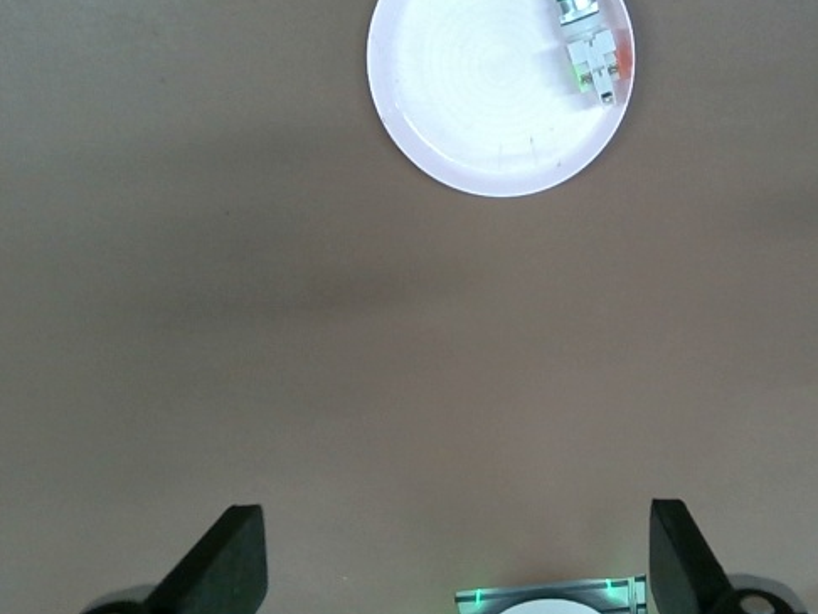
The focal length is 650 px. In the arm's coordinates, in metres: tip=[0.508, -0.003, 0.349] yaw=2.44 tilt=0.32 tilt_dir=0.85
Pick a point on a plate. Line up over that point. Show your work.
Plate: at (477, 95)
Going straight down, the gripper lands at: (491, 166)
Error right in the image ~ -0.010 m
Error up in the image ~ 0.053 m
Image right, in the arm's axes = (cos(yaw), sin(yaw)) = (cos(2.44), sin(2.44)) = (-0.764, 0.645)
Image up, in the arm's axes = (-sin(yaw), cos(yaw)) = (-0.645, -0.764)
Move = error right * image right + error up * image up = -0.010 * (-0.764, 0.645) + 0.053 * (-0.645, -0.764) = (-0.027, -0.047) m
Goal = tip + move = (0.508, -0.003) + (-0.027, -0.047) = (0.481, -0.050) m
Distance to move = sqrt((-0.027)**2 + (-0.047)**2) = 0.054 m
Lined up already (within 0.02 m)? 0.054 >= 0.02, so no
